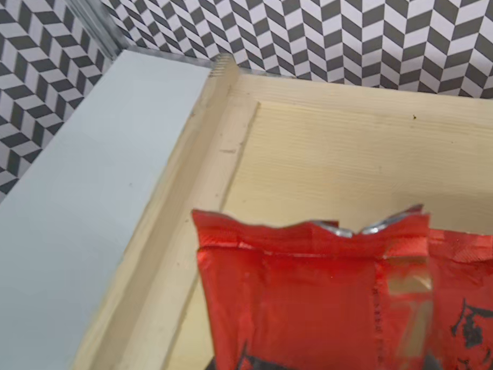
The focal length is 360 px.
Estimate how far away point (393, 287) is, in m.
0.069
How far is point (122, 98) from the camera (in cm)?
52.6
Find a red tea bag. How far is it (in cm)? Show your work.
Location: (319, 296)
Edges: (211, 331), (428, 327)
Size in pixels = sqrt((428 - 211)^2 + (331 - 327)^2) = 217 px
Actual size ≈ 4.0 cm
Distance from the camera = focal length * actual size / size in pixels = 360 * 4.0 / 217 = 6.6 cm
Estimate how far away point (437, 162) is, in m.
0.189
